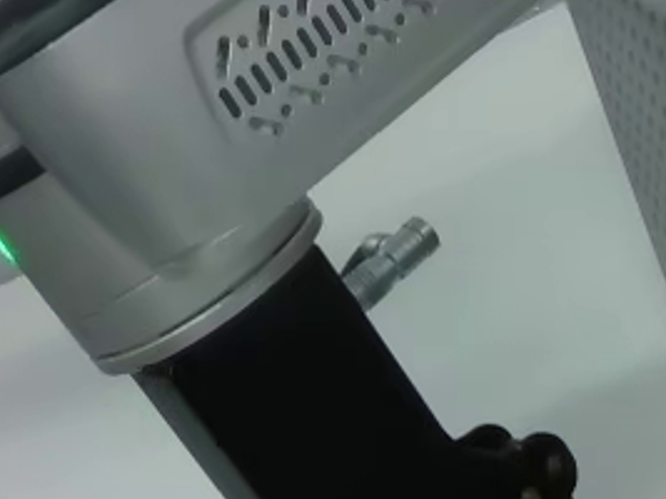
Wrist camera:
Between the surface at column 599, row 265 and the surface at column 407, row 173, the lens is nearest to the surface at column 599, row 265.
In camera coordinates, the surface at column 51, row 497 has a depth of 597mm.
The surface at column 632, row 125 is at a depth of 459mm.
